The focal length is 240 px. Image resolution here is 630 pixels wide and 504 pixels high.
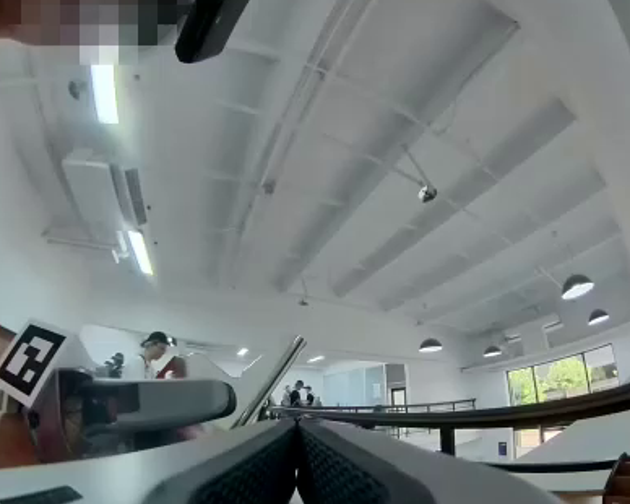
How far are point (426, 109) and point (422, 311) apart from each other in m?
4.936

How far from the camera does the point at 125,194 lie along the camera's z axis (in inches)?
78.86

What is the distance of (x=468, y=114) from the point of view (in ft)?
7.912

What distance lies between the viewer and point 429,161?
2.951 meters

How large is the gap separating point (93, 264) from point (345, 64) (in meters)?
5.478

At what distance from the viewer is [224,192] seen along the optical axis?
3.042 meters

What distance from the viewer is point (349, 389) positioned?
554.8cm

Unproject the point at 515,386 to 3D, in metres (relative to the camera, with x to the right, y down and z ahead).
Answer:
(6.434, 3.950, 5.819)

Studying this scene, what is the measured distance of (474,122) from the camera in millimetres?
2484

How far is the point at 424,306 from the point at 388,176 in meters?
4.077

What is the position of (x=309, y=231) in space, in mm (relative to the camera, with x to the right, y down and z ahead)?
(-89, -325, 3909)

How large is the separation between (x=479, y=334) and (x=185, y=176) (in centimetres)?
836.5

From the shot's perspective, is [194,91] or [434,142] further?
[434,142]

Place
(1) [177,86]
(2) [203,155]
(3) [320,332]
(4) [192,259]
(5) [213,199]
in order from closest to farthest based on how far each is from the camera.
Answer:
(1) [177,86] < (2) [203,155] < (5) [213,199] < (4) [192,259] < (3) [320,332]

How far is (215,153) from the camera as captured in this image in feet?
8.465

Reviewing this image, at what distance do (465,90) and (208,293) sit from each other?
16.652ft

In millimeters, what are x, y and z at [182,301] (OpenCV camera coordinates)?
(-2649, 939, 4431)

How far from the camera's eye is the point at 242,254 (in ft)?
13.232

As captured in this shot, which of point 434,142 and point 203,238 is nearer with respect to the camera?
point 434,142

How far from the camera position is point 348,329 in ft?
17.780

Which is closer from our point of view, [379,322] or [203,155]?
[203,155]

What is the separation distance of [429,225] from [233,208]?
2.962 metres

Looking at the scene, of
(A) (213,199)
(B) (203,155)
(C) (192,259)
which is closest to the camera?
(B) (203,155)
